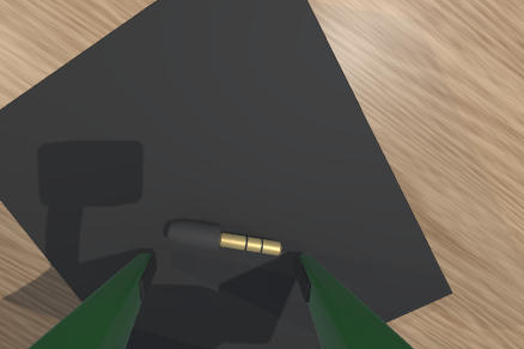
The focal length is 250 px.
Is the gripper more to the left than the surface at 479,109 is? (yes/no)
yes

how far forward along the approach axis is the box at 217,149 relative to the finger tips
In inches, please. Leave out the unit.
0.4

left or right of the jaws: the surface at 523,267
right

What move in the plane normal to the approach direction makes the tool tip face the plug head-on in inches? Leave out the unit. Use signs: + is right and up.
(-0.2, 0.6)

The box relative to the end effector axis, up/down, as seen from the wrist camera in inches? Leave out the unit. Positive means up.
2.1

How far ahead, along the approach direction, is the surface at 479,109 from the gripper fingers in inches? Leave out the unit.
2.9

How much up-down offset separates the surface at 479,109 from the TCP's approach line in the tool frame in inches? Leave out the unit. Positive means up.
2.7

